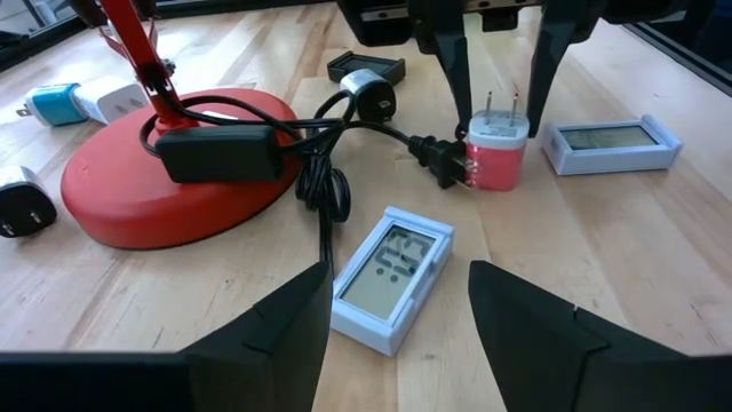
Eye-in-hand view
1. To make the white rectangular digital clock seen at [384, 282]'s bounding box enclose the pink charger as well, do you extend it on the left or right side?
Right.
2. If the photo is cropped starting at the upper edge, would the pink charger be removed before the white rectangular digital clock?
Yes.
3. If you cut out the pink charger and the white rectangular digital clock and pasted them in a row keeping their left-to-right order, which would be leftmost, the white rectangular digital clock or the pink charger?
The white rectangular digital clock.
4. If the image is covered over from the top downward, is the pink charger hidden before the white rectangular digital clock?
Yes.
